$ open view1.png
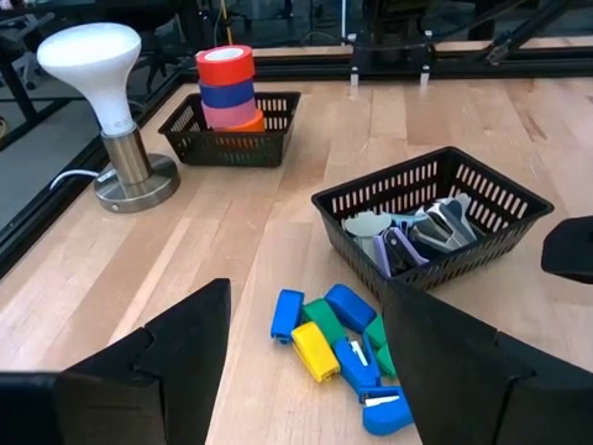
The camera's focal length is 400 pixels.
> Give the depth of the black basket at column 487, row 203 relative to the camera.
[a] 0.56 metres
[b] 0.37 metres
[b]
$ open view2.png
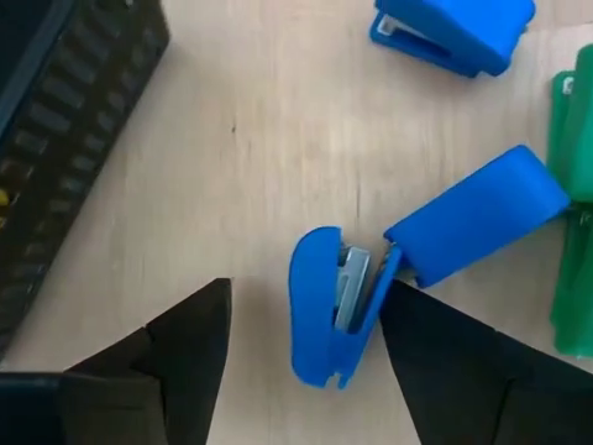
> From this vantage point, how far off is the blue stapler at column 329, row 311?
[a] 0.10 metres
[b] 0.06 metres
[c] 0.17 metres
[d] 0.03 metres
[a]
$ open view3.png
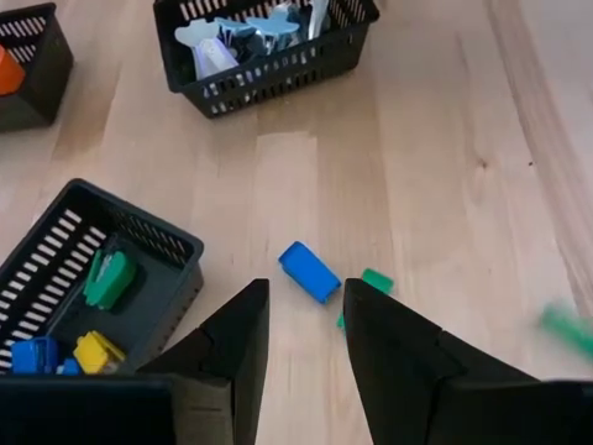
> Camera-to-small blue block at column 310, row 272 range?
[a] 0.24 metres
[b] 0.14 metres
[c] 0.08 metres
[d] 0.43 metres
[a]
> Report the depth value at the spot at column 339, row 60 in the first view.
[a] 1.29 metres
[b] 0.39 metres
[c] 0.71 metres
[c]
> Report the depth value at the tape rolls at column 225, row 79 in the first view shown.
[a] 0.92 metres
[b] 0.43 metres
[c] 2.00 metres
[b]
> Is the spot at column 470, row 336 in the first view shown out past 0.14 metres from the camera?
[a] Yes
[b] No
[b]
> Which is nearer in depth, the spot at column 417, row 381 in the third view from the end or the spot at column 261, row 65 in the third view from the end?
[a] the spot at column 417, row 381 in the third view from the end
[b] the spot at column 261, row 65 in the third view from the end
[a]
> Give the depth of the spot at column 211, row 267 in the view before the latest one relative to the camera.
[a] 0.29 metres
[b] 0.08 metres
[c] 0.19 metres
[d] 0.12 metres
[d]
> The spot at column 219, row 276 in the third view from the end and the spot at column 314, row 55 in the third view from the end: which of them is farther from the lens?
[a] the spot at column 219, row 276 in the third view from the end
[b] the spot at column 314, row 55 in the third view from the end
[b]
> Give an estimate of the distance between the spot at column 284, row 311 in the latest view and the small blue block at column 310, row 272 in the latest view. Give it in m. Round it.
0.03 metres
